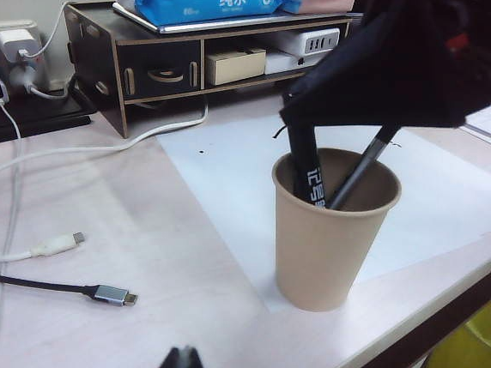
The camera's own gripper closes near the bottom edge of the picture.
How far is the blue wipes pack at (x=163, y=11) from where the fingertips are in mm? 422 millimetres, roughly.
